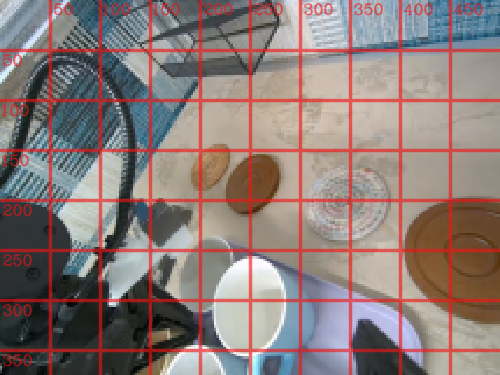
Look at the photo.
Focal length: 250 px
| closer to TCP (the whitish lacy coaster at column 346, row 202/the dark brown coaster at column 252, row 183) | The whitish lacy coaster. |
